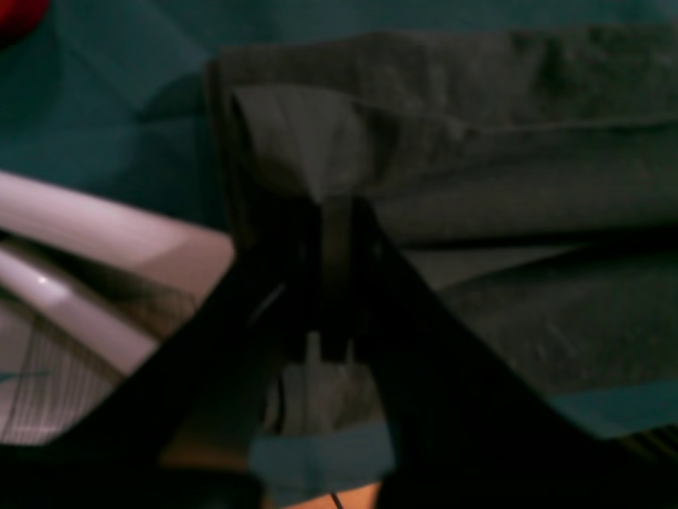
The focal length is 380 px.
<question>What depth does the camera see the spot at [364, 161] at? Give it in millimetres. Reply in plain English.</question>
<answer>In this image, the depth of the spot at [364, 161] is roughly 133 mm.</answer>
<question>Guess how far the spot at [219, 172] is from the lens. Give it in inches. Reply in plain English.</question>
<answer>From the viewpoint of this photo, the spot at [219, 172] is 5.4 in away.</answer>
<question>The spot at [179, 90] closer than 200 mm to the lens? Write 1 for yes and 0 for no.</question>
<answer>1</answer>
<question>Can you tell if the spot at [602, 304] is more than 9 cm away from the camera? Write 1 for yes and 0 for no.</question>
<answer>1</answer>
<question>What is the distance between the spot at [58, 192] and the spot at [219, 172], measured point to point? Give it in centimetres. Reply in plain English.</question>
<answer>From the spot at [58, 192] to the spot at [219, 172] it is 5.0 cm.</answer>
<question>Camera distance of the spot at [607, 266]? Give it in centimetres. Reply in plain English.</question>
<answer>Looking through the camera, the spot at [607, 266] is about 15.7 cm away.</answer>
